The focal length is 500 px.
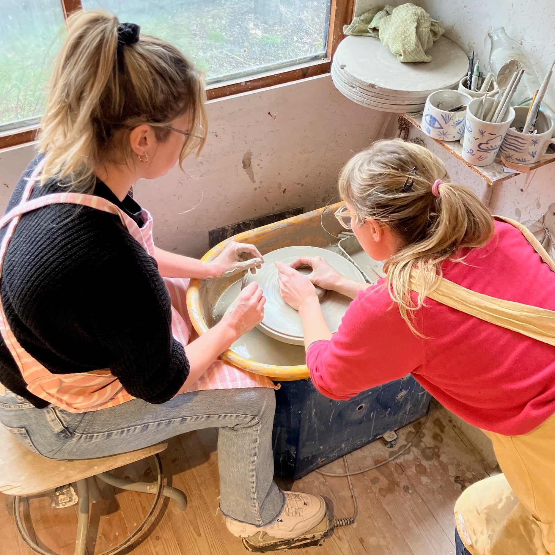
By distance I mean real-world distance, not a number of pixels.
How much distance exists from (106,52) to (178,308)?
89 cm

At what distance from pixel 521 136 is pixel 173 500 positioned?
154cm

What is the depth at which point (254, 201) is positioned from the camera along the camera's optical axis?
201 centimetres

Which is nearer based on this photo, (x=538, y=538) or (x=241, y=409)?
(x=538, y=538)

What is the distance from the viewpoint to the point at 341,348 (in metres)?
1.03

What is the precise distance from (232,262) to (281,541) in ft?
2.95

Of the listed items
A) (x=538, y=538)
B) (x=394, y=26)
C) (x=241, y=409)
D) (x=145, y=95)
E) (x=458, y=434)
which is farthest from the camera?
(x=458, y=434)

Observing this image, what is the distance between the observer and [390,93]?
143cm

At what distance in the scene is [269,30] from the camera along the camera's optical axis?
1.66 m

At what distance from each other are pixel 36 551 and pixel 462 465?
1.44 meters

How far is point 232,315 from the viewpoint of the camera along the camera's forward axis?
1.36 metres

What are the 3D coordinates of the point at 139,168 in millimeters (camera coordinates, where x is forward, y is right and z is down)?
(1016, -281, -222)

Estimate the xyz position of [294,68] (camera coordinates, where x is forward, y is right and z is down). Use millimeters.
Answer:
(1714, 60, -720)

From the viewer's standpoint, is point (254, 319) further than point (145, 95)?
Yes

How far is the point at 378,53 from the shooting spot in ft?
5.11

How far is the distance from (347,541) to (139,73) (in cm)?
149

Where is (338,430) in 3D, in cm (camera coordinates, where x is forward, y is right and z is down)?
(164, 20, 50)

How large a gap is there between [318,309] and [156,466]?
0.85 m

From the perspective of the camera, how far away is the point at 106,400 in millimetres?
1174

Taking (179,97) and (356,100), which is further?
(356,100)

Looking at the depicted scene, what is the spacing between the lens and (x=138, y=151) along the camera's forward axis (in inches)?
37.6

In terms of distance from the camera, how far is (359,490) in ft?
5.67

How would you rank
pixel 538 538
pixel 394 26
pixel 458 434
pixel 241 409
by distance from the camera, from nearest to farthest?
pixel 538 538, pixel 241 409, pixel 394 26, pixel 458 434
